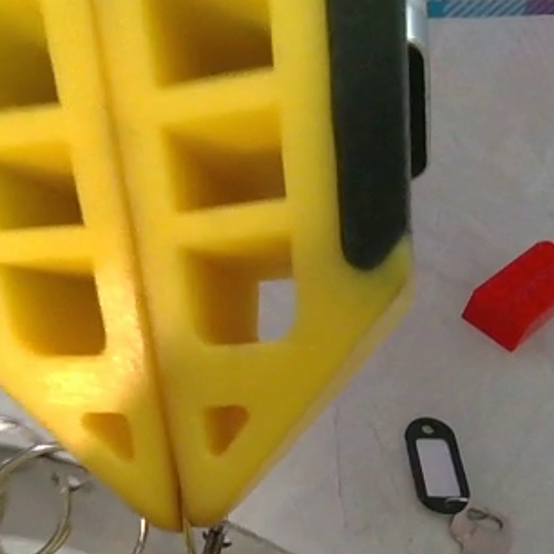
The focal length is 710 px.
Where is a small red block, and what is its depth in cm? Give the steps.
Position in the image: (544, 279)
Edges: (505, 269), (547, 318)
Size in the image = √((547 - 505)² + (318 - 269)²) = 65 px
True size ≈ 3.3 cm
Distance = focal length · true size / size in the image = 710 · 3.3 / 65 = 36.0 cm
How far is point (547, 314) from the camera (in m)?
0.354
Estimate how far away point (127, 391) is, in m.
0.071
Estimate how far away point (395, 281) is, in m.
0.062
